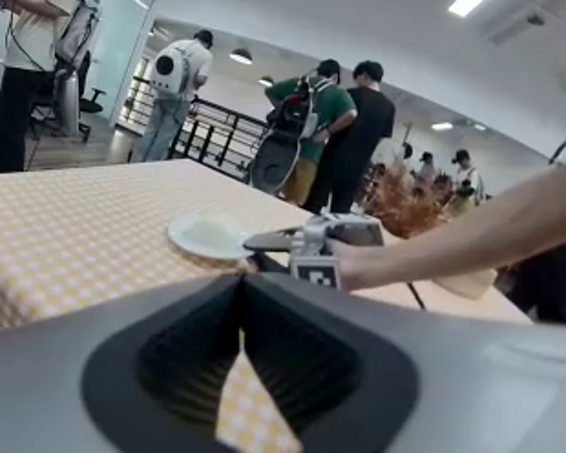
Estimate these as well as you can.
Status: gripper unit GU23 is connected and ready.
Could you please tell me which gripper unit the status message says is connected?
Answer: The status message says that gripper unit GU23 is connected.
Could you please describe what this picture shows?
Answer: A wrist or gripper camera looks across a table with a checked cloth, where an arm reaches in from the right with a gripper-like device, while several people stand in the bright room behind.
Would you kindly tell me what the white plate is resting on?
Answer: The white plate is on the table with the checked cloth.
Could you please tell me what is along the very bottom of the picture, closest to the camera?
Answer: A grey and black gripper.
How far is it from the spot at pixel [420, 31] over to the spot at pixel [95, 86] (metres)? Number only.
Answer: 4.87
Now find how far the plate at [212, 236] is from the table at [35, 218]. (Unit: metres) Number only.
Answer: 0.29
